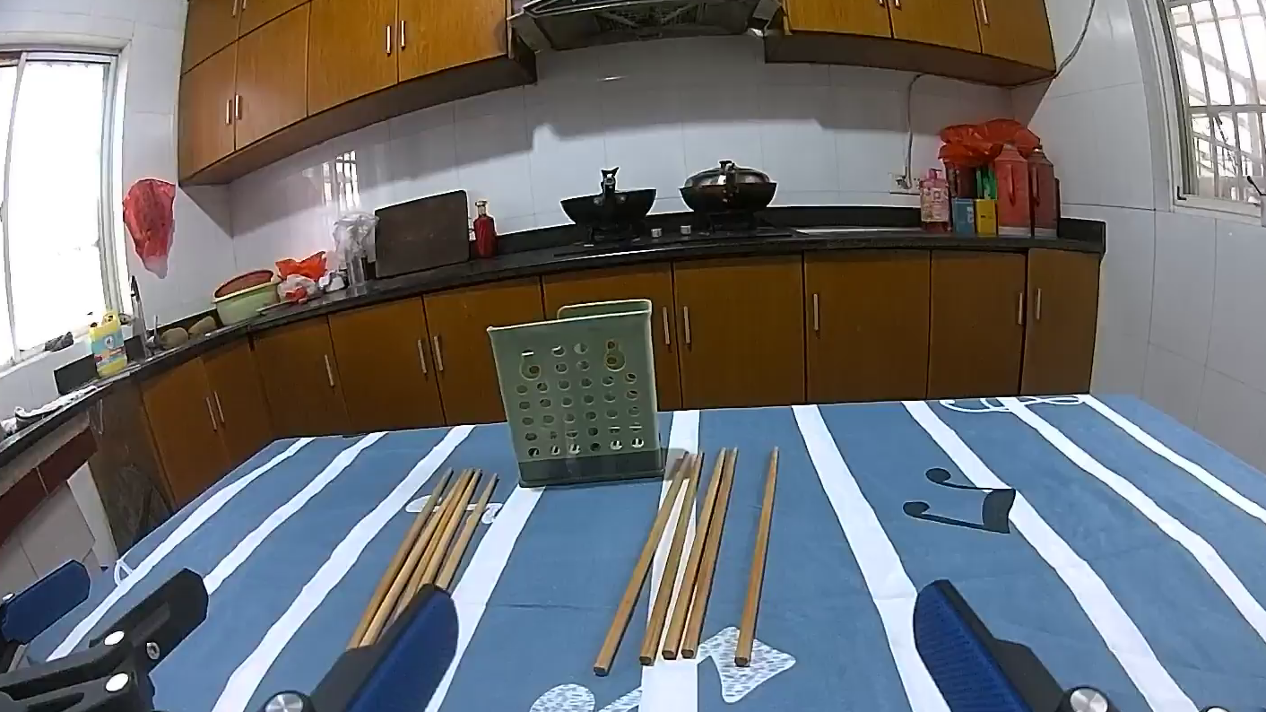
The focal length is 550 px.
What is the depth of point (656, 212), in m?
1.959
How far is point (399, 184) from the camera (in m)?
1.847
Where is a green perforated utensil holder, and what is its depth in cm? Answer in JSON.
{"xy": [578, 376], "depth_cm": 43.4}
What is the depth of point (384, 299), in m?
1.480
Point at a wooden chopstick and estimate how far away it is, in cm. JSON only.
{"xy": [767, 501], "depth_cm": 41.3}
